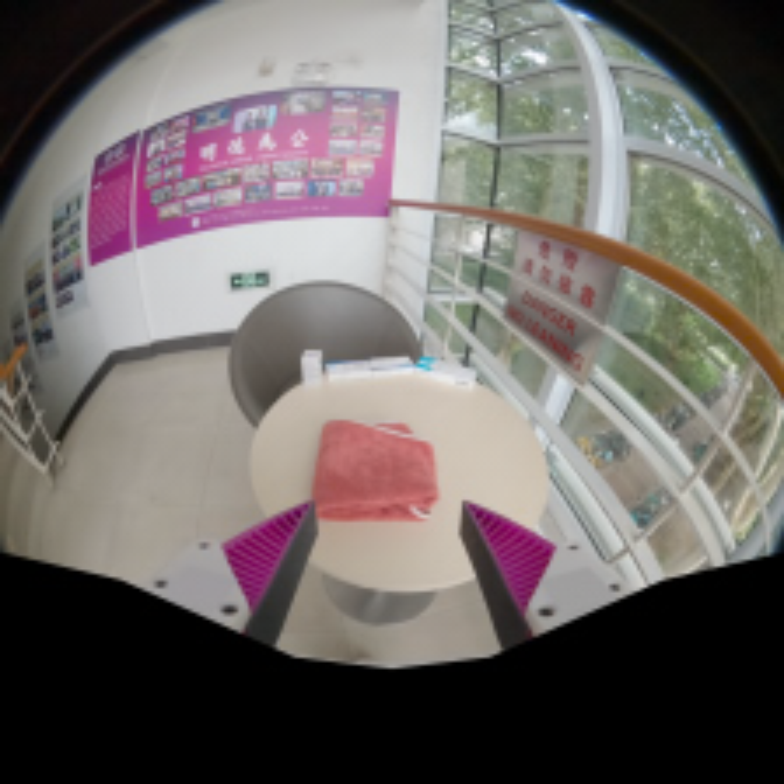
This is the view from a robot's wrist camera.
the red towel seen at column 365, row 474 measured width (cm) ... 19.0
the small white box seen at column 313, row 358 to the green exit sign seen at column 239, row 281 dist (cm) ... 196.9
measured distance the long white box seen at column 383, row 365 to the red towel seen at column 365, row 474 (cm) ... 36.6
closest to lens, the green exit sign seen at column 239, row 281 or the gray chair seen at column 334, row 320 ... gray chair
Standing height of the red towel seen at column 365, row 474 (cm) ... 5.5
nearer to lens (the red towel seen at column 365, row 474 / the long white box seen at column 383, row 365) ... red towel
